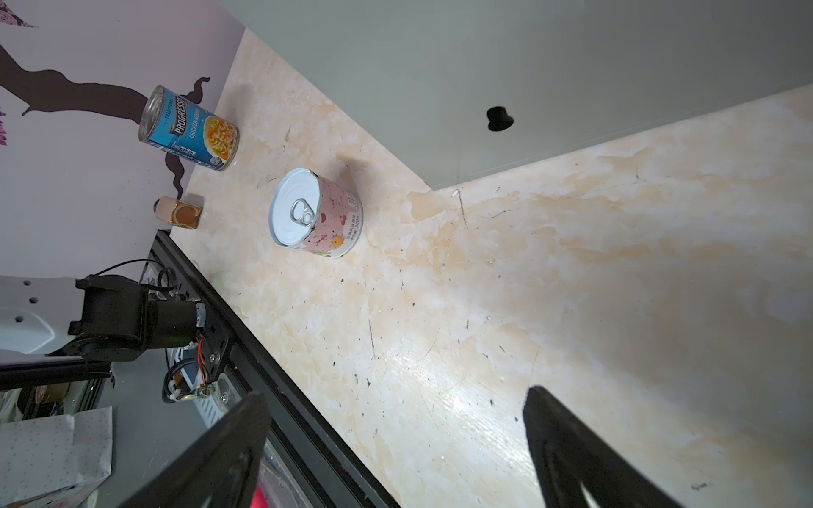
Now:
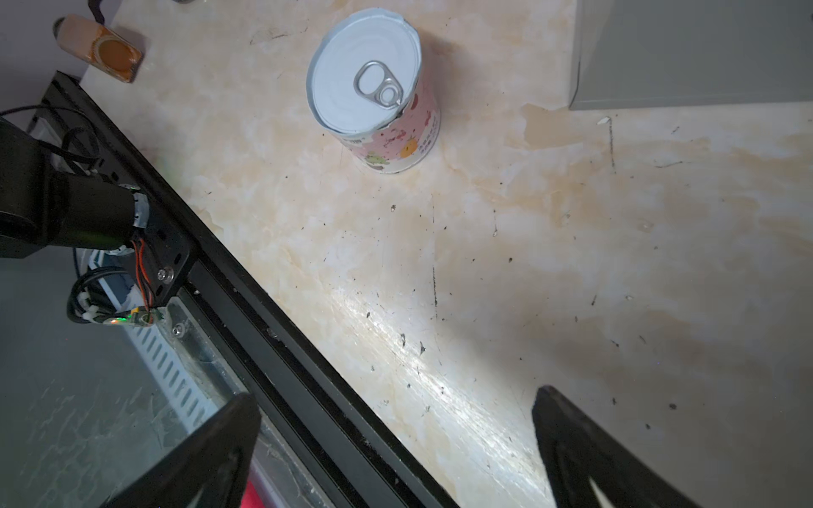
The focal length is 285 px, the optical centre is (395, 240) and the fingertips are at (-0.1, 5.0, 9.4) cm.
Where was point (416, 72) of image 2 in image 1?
[318, 200]
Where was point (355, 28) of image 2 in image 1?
[289, 181]
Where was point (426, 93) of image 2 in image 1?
[337, 206]
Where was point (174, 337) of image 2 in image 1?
[222, 403]
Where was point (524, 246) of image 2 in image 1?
[420, 292]
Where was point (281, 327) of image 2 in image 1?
[284, 383]
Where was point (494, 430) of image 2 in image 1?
[419, 441]
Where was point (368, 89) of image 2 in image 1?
[298, 216]
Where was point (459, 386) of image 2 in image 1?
[393, 408]
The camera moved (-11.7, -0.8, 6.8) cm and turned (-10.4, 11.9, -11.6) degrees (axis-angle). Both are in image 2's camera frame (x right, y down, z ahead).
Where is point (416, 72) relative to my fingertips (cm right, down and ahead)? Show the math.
In image 1: (318, 200)
Lens distortion: small
Without the rotation = (318, 200) rotated by (10.4, -11.9, 11.6) degrees = (261, 116)
Shift in x = 261 - 416 = -155 px
Pixels from centre = 261 - 395 = -134 px
Depth = (focal length × move right - pixels from centre × move ahead) / shift = (285 × (-11.7) - (-134) × 6.8) / (-155) = (-3334.5 - (-911.2)) / (-155) = -2423.3 / (-155) = 15.6 cm
Right of the camera ≈ 1.2 cm
Down from the camera ≈ -8.6 cm
From the fingertips = (right, down, depth) - fingertips = (1.2, -8.6, 15.6) - (-0.1, 5.0, 9.4) = (1.3, -13.6, 6.2) cm
Between the fingers? no
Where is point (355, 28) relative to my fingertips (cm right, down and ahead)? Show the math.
In image 1: (289, 181)
Lens distortion: small
Without the rotation = (289, 181) rotated by (10.4, -11.9, 11.6) degrees = (228, 84)
Shift in x = 228 - 355 = -127 px
Pixels from centre = 228 - 395 = -167 px
Depth = (focal length × move right - pixels from centre × move ahead) / shift = (285 × (-11.7) - (-167) × 6.8) / (-127) = (-3334.5 - (-1135.6)) / (-127) = -2198.9 / (-127) = 17.3 cm
Right of the camera ≈ -2.4 cm
Down from the camera ≈ -12.1 cm
From the fingertips = (right, down, depth) - fingertips = (-2.4, -12.1, 17.3) - (-0.1, 5.0, 9.4) = (-2.3, -17.1, 7.9) cm
Between the fingers? no
